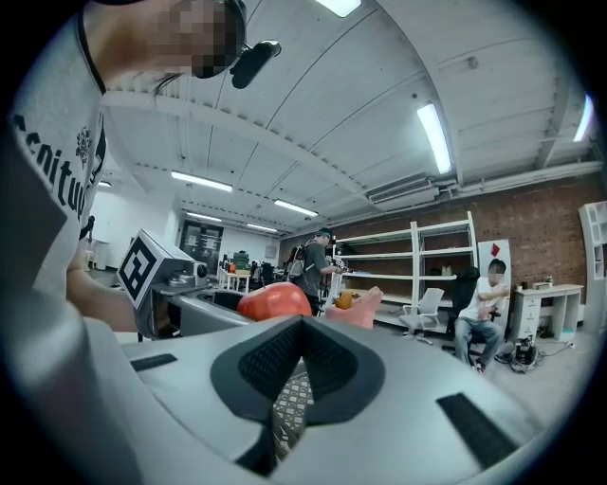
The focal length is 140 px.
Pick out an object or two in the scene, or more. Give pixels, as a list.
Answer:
- apple (276, 301)

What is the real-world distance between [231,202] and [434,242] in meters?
4.68

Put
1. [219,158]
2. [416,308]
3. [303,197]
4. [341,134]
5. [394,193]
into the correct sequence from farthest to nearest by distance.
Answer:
[303,197] → [394,193] → [219,158] → [416,308] → [341,134]

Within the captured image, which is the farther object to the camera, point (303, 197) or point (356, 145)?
point (303, 197)

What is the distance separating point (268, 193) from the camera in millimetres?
3093

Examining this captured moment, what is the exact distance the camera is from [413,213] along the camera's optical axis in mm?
2445

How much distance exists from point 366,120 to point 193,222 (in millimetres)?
5212

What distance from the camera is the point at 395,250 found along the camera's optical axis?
104.72 inches

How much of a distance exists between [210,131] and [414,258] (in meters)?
3.45

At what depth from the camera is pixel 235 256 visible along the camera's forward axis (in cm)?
315.8

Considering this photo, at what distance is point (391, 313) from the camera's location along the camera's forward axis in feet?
7.80

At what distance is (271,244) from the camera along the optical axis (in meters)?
5.02

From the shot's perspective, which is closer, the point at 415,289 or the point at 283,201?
the point at 415,289

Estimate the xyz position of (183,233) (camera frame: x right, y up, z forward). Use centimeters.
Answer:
(-395.0, 25.1, 386.1)

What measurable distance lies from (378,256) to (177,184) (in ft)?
15.06

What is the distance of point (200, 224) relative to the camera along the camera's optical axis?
4.13m

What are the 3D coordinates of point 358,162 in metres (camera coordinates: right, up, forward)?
(0.805, 1.191, 1.933)

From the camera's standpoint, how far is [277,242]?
5121 mm
